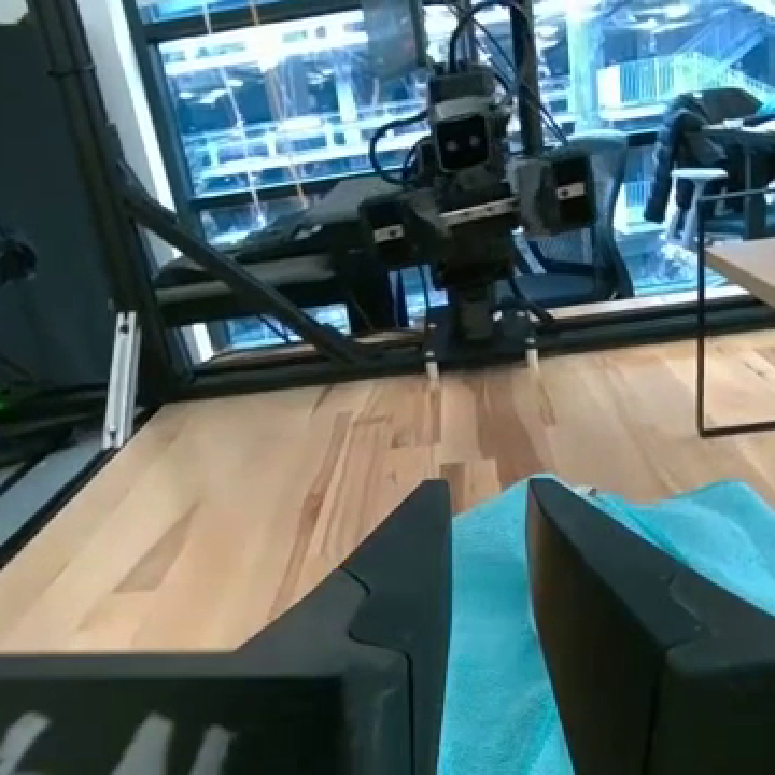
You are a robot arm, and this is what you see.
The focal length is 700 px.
lateral delta fingertips to the light blue cloth @ (715,526)
(in mm) Number only. Positive means right.
+143
How far away from the viewer does the light blue cloth @ (715,526) sit in mm? Number only.
377
